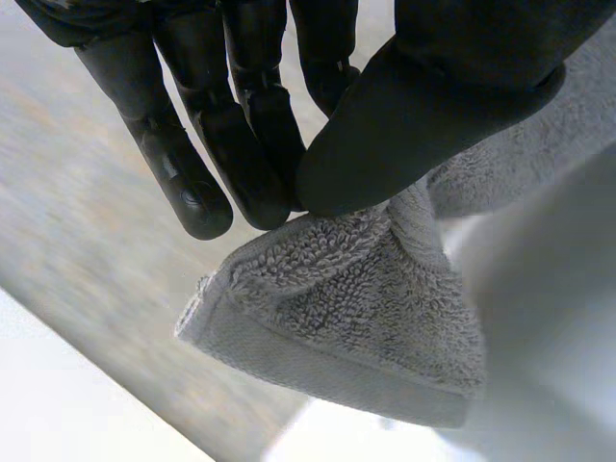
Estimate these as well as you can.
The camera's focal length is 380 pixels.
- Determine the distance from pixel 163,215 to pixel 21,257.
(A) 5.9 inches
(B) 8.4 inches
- (B)
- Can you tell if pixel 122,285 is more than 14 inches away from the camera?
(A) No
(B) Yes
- (B)
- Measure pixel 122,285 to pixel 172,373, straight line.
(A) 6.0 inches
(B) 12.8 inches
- (A)
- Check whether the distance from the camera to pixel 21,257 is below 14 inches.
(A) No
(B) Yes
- (A)
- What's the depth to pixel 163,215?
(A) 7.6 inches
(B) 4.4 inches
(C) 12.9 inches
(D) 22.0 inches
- (D)
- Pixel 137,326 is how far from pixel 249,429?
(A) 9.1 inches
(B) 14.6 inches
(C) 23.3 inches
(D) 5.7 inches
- (A)
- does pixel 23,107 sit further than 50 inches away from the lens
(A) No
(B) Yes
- (A)
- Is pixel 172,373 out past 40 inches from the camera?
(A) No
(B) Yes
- (A)
